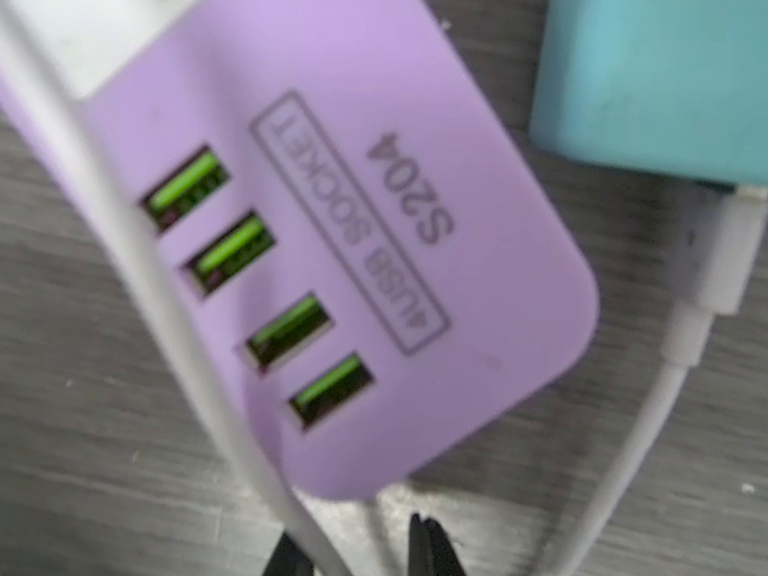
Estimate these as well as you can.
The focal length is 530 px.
(1) From the fingertips, how far forward (along the gripper axis) is the teal plug adapter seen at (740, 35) in centimeters? Number only.
Solution: 0.5
(2) quick check: the teal plug adapter left or right of the tool tip
Solution: right
(3) What lateral correction lines the TCP up with the purple power strip in centimeters? Number only. Count left as positive.
Solution: 1.0
(4) what depth is the purple power strip at
Give it in centimeters. Number only.
Solution: 6.6
(5) Vertically, in the tool's frame, how far is it from the tool tip's line to the purple power strip in centimeters? Number only. Positive means up.
Solution: 6.5
